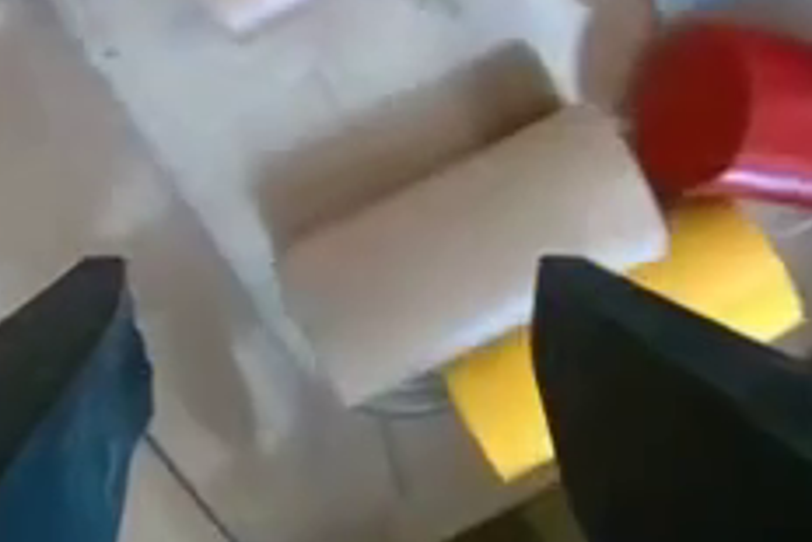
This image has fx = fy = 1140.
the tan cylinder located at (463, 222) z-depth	7.8 inches
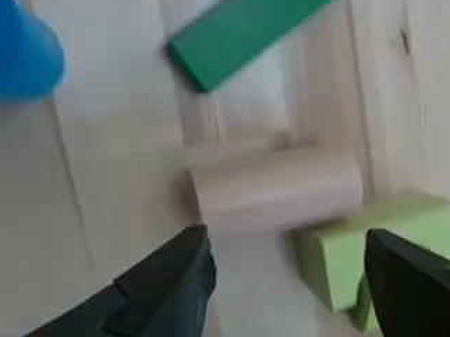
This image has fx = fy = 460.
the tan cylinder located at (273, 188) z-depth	6.4 inches
